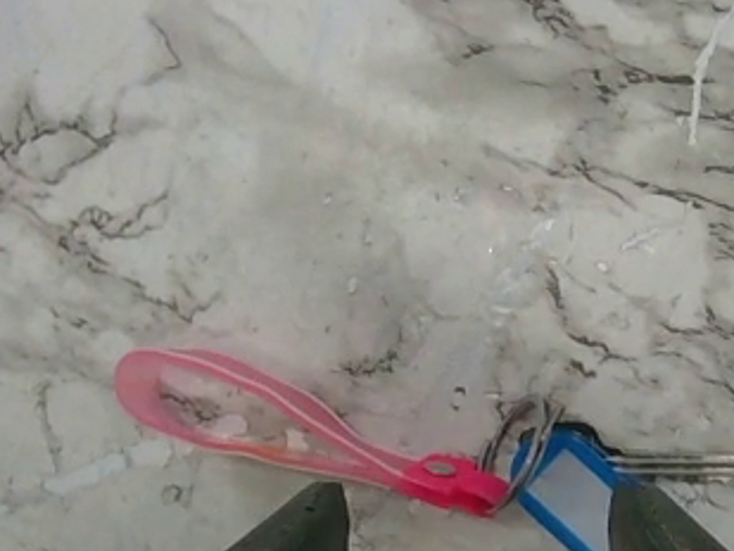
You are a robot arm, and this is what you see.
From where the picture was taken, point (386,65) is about 10in away.
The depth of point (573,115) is 9in.
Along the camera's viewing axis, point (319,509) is 5in out.
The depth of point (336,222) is 10in.
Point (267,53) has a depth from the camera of 10in.
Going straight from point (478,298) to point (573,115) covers 2in.
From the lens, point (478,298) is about 9in away.
